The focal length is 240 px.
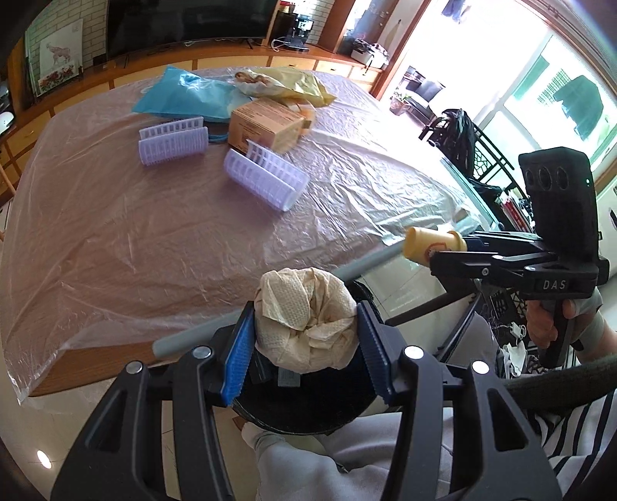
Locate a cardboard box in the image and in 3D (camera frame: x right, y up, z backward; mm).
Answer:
[266,123], at (-37, 124, -202)

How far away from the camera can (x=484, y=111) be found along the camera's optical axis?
146.2 centimetres

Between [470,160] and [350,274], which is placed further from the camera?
[470,160]

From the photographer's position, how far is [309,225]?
217 mm

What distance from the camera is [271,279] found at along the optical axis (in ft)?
0.361

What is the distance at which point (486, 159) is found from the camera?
5.264 feet

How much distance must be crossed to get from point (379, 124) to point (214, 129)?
11.68 inches

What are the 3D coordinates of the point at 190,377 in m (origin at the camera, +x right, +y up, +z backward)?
(-0.036, -0.039, -0.061)

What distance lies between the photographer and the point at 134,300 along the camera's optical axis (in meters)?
0.138

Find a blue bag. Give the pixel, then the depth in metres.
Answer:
(185, 96), 0.197 metres

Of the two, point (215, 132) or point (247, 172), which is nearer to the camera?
point (247, 172)

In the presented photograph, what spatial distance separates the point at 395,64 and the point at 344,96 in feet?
7.920

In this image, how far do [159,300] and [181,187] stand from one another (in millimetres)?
107

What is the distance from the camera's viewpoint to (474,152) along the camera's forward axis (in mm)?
1639

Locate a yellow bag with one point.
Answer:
[285, 83]

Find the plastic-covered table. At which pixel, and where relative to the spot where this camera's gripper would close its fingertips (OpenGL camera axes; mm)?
[154,239], offset (-122, 46, -34)

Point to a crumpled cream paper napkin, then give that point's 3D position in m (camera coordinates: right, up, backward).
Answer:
(305, 320), at (0.000, -0.032, -0.110)

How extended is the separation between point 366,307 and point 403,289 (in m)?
1.213

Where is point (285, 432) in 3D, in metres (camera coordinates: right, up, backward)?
(-0.024, -0.211, -0.219)

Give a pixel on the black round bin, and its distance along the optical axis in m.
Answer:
(305,401), 0.251 m

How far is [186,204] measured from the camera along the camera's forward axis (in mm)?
188

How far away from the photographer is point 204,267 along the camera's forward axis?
168 mm

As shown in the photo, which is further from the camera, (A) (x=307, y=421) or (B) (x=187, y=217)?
(A) (x=307, y=421)
